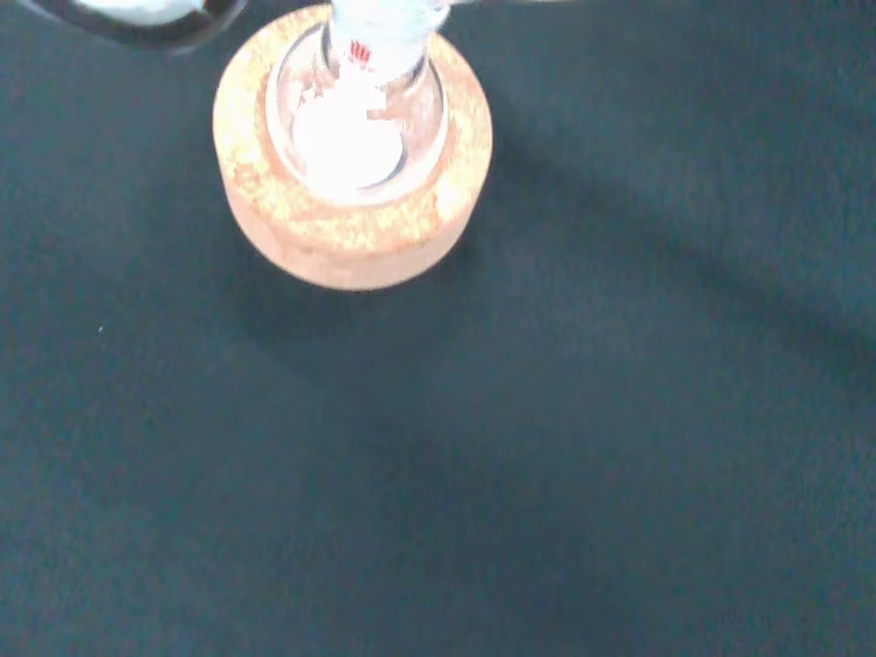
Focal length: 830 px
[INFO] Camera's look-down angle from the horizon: 70 degrees
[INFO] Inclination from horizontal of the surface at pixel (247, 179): 14 degrees
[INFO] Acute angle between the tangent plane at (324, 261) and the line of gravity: 1 degree
